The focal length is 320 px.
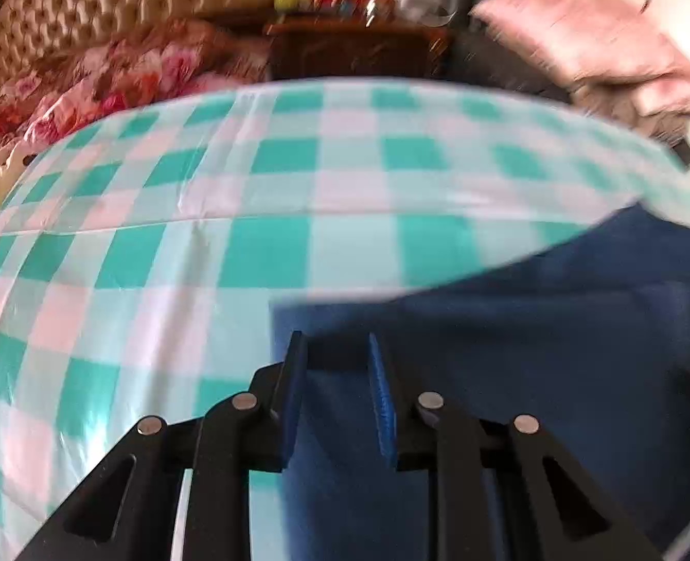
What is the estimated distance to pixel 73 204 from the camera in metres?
0.235

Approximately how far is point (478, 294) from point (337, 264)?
0.088 metres

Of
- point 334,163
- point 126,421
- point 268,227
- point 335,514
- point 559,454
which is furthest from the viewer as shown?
point 334,163

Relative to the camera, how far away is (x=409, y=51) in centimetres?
76.2

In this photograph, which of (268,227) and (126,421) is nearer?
(126,421)

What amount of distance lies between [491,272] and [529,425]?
137mm

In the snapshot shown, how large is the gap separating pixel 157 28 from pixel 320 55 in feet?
2.309

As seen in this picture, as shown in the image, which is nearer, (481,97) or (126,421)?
(126,421)

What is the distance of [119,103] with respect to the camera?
461 millimetres

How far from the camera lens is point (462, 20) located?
775 millimetres

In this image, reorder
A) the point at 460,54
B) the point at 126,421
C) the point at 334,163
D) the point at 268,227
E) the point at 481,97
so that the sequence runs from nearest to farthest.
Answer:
the point at 126,421 → the point at 268,227 → the point at 334,163 → the point at 481,97 → the point at 460,54

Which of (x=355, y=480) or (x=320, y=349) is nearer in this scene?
(x=355, y=480)

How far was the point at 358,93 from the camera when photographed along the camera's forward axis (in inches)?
13.55

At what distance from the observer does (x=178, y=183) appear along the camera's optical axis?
246 mm

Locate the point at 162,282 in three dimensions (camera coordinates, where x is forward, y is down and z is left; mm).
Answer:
(185, 2, 120)

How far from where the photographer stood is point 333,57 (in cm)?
76.2

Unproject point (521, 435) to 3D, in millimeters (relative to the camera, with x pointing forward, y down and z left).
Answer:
(65, 40, -45)

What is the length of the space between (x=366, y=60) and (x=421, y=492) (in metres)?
0.997

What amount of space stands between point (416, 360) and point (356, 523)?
0.086 m

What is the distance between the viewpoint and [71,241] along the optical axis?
8.14 inches

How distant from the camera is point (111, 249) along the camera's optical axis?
202 mm

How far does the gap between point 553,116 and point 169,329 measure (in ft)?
1.752

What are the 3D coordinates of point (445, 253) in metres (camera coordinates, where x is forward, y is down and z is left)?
(0.199, -0.017, -0.065)
